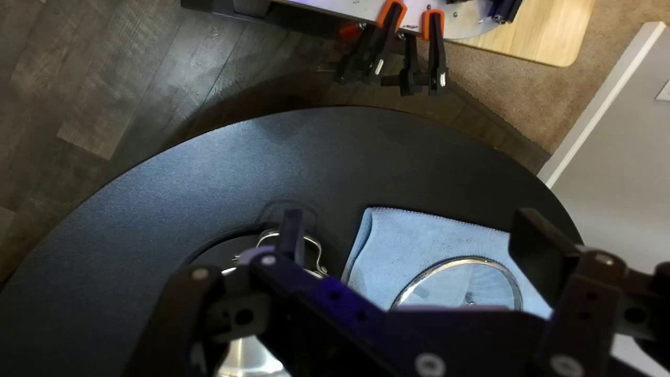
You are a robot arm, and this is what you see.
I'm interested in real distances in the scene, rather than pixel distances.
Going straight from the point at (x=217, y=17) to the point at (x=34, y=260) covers 85.3 cm.
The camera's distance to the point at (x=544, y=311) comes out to 69.1 cm.
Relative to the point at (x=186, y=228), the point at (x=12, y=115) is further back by 53.0 cm.
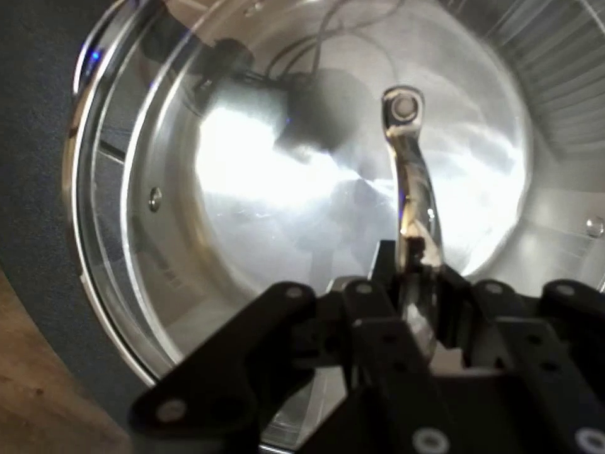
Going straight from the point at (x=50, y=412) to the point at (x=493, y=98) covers 156.0 cm.
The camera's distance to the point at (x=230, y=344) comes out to 10.2 cm.
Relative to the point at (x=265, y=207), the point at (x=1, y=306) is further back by 96.4 cm.
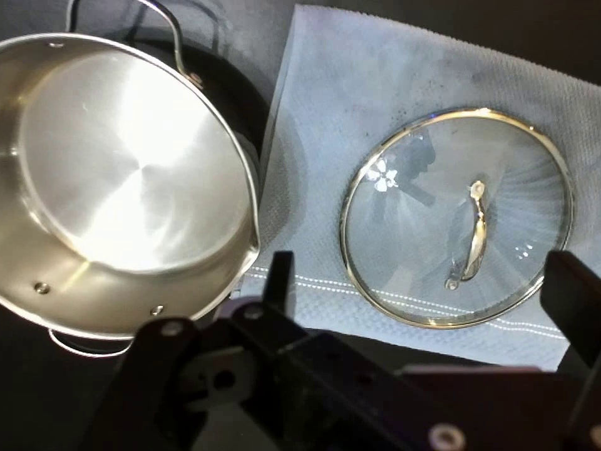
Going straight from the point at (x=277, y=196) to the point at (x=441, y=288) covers 21.3 cm.
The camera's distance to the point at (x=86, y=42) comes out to 35.3 cm.
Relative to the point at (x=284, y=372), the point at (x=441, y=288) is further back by 41.7 cm.
